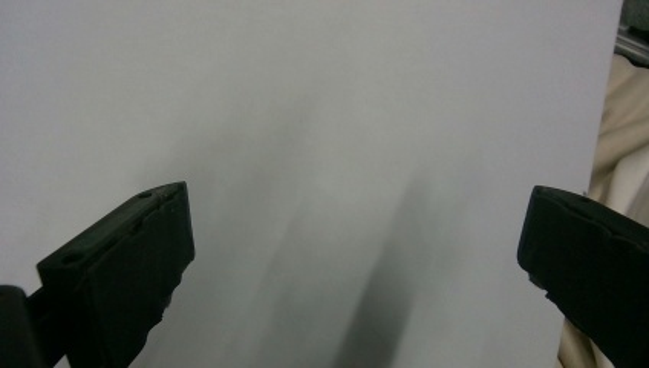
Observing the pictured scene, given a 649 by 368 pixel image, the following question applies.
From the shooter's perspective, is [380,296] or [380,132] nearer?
[380,296]

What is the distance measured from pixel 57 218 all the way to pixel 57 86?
0.212 feet

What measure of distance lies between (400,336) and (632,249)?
91 millimetres

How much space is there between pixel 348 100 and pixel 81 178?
0.125m

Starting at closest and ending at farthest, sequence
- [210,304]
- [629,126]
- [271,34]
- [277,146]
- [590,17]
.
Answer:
[210,304] → [277,146] → [271,34] → [590,17] → [629,126]

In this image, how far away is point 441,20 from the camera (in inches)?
7.38

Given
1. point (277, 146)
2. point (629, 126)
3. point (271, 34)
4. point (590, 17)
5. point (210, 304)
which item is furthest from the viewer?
point (629, 126)

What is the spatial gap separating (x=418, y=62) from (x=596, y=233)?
0.133 meters

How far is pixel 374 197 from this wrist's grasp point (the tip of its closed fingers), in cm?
3.9

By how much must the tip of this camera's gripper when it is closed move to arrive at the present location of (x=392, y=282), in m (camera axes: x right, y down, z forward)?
(0.019, 0.034, 0.026)

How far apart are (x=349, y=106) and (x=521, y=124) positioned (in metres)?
0.089

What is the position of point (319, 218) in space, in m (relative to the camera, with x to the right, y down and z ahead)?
(-0.002, 0.015, 0.145)

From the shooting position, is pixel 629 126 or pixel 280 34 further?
pixel 629 126

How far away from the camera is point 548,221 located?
0.078 m

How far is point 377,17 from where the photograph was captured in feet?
0.604

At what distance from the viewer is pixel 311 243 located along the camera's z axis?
0.141m

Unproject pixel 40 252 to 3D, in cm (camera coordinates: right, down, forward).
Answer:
(-11.3, 2.7, 13.1)

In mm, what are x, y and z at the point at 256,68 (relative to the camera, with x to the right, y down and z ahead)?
(-34, -58, 167)

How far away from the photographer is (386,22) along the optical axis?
0.184 meters

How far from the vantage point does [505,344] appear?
13.5 cm

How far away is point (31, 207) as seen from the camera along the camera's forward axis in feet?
0.446

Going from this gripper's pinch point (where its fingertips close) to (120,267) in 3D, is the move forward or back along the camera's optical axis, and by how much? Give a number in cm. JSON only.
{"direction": "back", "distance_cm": 5.1}

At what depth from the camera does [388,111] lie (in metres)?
0.165

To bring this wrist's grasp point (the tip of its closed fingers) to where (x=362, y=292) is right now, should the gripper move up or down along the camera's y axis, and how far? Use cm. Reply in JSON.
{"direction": "down", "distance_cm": 3.7}

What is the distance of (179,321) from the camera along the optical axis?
0.127 metres

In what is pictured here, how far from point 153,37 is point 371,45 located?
0.368ft
